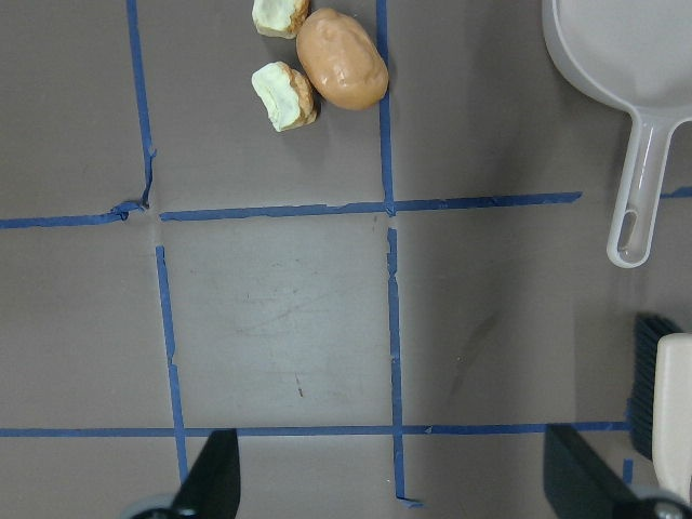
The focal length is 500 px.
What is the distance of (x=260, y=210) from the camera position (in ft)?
1.653

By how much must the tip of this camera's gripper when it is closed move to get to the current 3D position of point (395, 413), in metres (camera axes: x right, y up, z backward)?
(0.037, -0.104, -0.373)

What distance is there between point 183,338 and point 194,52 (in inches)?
11.39

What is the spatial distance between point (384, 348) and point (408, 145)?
8.16 inches

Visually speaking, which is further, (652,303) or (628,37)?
(652,303)

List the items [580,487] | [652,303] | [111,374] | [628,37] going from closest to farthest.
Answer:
1. [580,487]
2. [628,37]
3. [652,303]
4. [111,374]

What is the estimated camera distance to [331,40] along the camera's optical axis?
1.387 feet

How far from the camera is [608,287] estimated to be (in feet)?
1.632

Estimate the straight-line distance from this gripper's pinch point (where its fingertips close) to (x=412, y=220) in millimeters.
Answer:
355

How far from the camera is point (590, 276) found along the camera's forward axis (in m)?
0.497

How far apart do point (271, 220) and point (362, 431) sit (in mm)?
245

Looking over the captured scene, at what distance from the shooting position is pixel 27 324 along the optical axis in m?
0.540

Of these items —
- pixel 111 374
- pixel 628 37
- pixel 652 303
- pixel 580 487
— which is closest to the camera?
pixel 580 487

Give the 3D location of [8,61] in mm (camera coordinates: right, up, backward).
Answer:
(-338, 199, -494)

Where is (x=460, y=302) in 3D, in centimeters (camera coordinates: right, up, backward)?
(11.3, -4.1, -50.9)

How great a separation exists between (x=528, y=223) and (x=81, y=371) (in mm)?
496

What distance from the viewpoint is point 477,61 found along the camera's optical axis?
46.9 cm

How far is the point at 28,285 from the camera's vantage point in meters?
0.533

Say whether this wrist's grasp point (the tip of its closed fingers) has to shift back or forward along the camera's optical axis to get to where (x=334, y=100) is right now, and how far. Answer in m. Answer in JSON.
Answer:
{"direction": "forward", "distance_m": 0.283}

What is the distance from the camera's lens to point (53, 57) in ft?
1.612

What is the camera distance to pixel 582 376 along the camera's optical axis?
51.4 cm

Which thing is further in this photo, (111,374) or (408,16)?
(111,374)

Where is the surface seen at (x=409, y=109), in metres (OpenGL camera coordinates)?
(0.058, 0.145, -0.480)

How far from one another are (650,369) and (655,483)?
14.5cm

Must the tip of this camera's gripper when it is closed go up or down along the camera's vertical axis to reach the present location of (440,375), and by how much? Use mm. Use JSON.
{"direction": "down", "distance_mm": 62}

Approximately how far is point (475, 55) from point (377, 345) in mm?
298
